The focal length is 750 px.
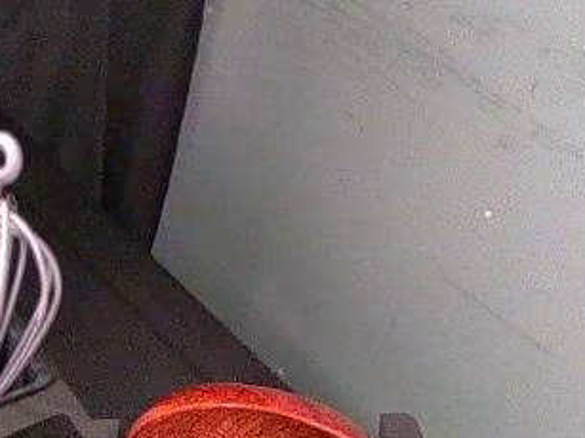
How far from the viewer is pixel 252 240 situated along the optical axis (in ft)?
3.237

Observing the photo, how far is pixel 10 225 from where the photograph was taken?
0.240 m

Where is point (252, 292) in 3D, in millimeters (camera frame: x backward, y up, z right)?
(-1018, -98, -55)

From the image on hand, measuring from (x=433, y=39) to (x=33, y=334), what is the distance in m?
0.558

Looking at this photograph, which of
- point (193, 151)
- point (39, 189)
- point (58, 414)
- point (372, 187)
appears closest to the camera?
point (58, 414)

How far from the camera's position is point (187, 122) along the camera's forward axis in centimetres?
99.9

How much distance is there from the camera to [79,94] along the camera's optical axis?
0.939m

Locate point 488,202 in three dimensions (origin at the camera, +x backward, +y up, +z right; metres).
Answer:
(-0.748, 0.017, 0.186)

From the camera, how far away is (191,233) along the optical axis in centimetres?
106.8

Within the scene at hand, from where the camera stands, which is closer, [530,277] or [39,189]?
[39,189]

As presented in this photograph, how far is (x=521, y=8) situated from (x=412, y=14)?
107 millimetres

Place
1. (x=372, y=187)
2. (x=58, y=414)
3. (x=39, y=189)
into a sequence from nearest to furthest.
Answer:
1. (x=58, y=414)
2. (x=39, y=189)
3. (x=372, y=187)

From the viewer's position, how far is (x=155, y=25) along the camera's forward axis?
88.8cm

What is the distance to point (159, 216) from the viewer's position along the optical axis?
3.517ft

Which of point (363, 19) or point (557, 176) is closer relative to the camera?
point (557, 176)

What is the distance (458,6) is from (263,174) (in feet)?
1.085

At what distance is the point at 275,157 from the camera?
91.3cm

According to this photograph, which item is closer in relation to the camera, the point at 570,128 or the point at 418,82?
the point at 570,128

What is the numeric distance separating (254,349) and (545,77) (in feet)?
1.828

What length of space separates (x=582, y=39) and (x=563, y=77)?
0.118 feet

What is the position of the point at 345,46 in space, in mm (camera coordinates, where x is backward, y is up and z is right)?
(-795, 183, 55)

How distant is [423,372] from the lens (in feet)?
2.848

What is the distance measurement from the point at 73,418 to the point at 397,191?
0.574 m
